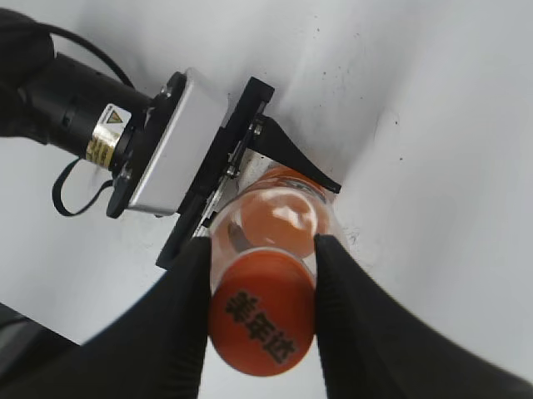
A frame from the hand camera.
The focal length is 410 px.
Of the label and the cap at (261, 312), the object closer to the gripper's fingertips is the cap.
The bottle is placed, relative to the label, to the right in this shot.
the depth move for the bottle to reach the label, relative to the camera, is farther
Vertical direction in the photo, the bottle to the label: up.
